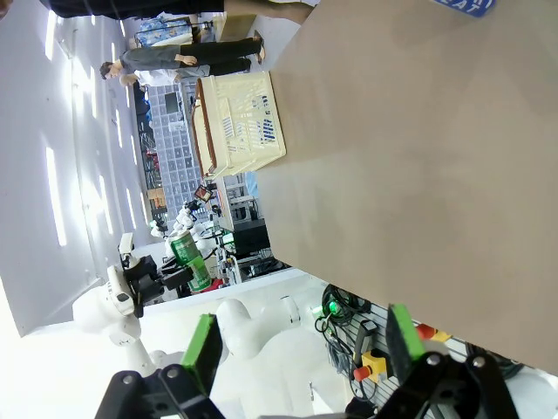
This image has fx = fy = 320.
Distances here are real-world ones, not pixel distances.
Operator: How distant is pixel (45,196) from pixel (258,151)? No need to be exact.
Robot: 284 cm
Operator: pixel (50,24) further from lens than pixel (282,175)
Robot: yep
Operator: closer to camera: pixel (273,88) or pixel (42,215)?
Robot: pixel (273,88)
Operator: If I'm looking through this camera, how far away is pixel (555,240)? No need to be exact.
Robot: 21 cm
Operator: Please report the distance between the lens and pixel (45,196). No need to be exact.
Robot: 251 cm
